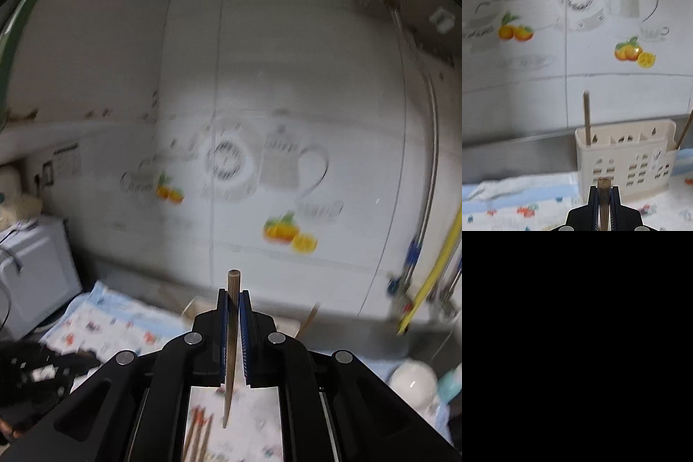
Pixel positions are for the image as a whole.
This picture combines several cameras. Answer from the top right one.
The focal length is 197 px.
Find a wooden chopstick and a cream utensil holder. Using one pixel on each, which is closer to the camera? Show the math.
Wooden chopstick: pixel (603, 191), depth ≈ 12.6 cm
Cream utensil holder: pixel (629, 159), depth ≈ 32.4 cm
Depths: 12.6 < 32.4
Closer to the camera: wooden chopstick
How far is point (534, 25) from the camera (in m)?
0.294
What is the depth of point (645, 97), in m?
0.451
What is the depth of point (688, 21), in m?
0.385
